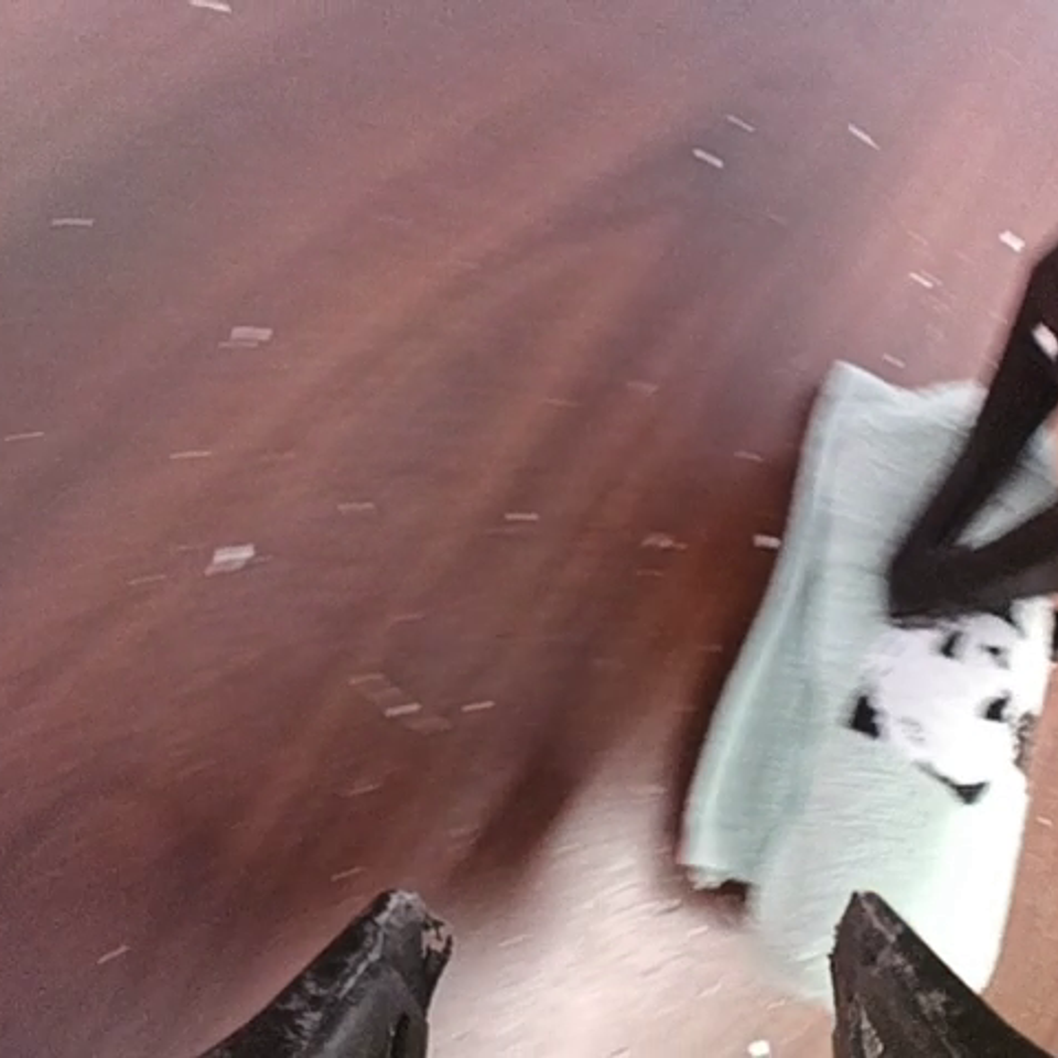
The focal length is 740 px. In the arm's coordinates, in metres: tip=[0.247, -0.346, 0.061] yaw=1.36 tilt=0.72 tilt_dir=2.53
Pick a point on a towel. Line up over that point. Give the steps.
Towel: at (862, 759)
Spot straight below the gripper: (545, 866)
Error right in the image ≈ 0.050 m
Error up in the image ≈ 0.022 m
Image right, in the arm's axes = (cos(yaw), sin(yaw)) = (cos(1.36), sin(1.36)) = (0.209, 0.978)
Image up, in the arm's axes = (-sin(yaw), cos(yaw)) = (-0.978, 0.209)
Move = error right × image right + error up × image up = 0.050 × (0.209, 0.978) + 0.022 × (-0.978, 0.209) = (-0.011, 0.053) m
Goal = tip + move = (0.247, -0.346) + (-0.011, 0.053) = (0.236, -0.293) m
Length of the move = √((-0.011)² + 0.053²) = 0.054 m
Already lined up (within 0.02 m)? 0.054 ≥ 0.02, so no
